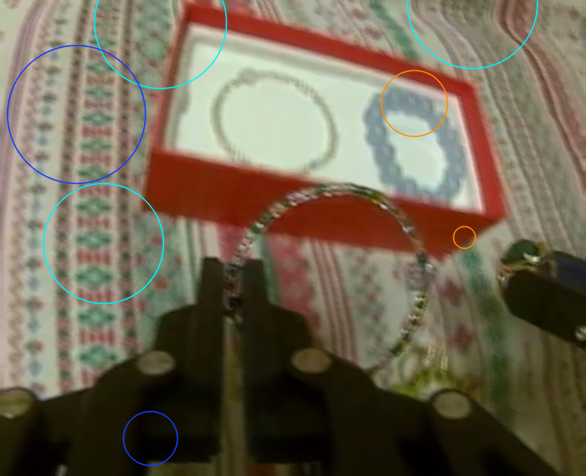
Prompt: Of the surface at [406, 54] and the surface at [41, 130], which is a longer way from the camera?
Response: I think the surface at [406, 54].

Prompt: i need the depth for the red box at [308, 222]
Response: About 223 mm.

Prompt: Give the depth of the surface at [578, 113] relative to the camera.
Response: The camera is 378 mm from the surface at [578, 113].

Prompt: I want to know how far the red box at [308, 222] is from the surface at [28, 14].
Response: They're about 213 mm apart.

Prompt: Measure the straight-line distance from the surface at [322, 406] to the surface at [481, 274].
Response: Roughly 223 mm in a straight line.

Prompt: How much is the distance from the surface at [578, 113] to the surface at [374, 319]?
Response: About 322 mm apart.

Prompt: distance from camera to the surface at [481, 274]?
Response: Around 271 mm.

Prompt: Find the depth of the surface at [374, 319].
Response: Looks like 234 mm.

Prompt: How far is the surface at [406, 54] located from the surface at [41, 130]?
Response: Roughly 256 mm.

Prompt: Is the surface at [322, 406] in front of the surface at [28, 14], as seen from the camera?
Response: Yep.

